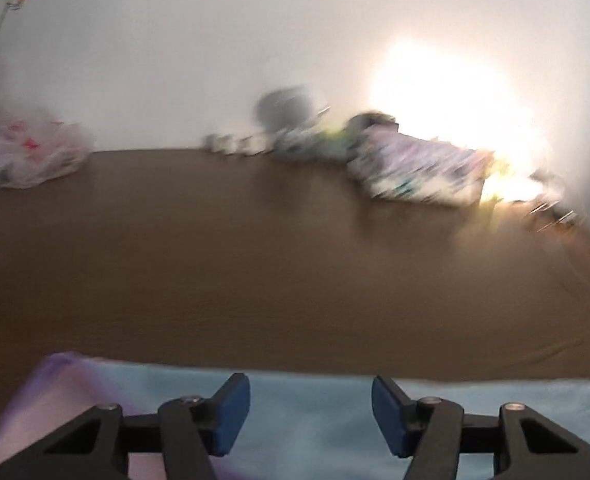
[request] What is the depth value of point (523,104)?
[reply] Depth: 70.3 cm.
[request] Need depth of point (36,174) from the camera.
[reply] Looks like 50.3 cm.
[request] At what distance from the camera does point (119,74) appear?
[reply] About 65.1 cm from the camera.
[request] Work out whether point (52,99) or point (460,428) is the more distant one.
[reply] That's point (52,99).
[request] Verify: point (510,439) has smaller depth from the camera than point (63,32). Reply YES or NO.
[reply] YES
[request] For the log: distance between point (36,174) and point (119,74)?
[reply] Straight line: 26.8 cm.
